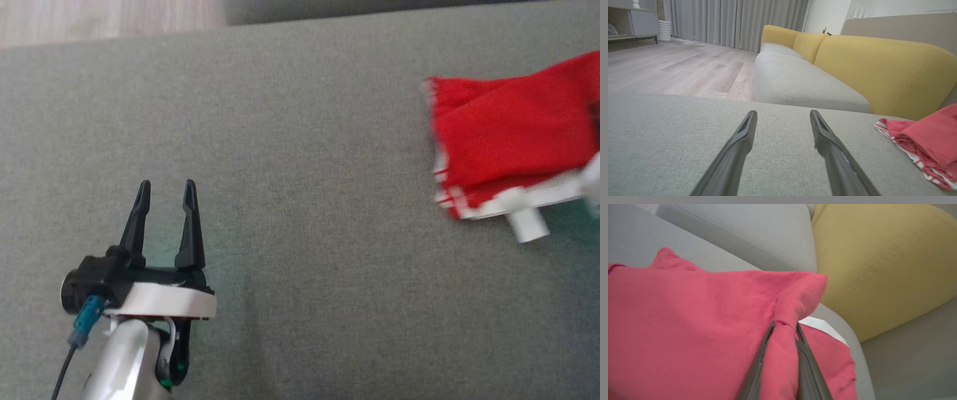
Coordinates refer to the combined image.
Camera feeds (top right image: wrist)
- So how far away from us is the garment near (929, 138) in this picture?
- About 23.4 cm.
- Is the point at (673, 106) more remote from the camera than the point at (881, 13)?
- No.
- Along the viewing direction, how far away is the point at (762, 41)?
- About 266.7 cm.
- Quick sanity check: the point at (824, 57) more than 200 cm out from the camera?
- No.
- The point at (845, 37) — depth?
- About 114.2 cm.
